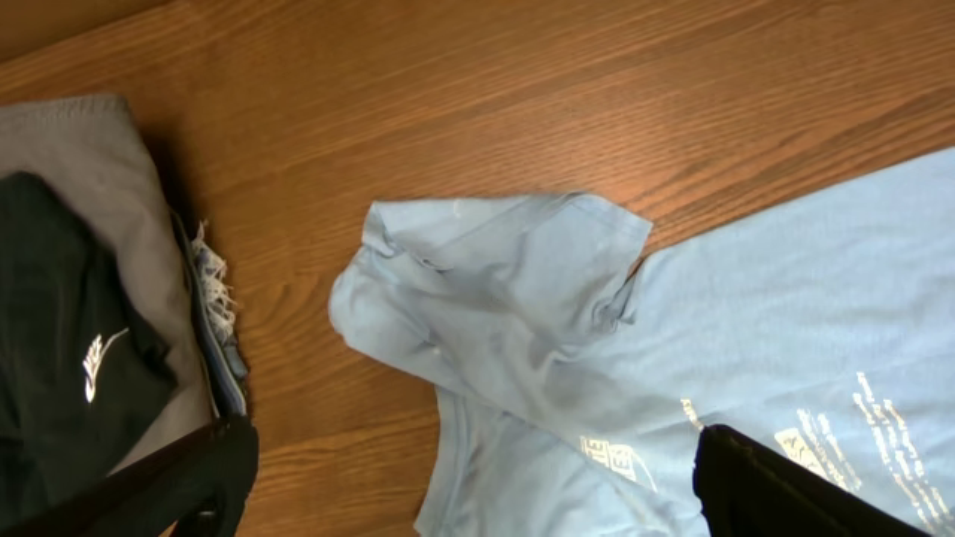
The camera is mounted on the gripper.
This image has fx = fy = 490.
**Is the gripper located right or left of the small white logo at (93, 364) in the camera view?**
Right

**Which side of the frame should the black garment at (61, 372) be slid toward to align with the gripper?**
Right

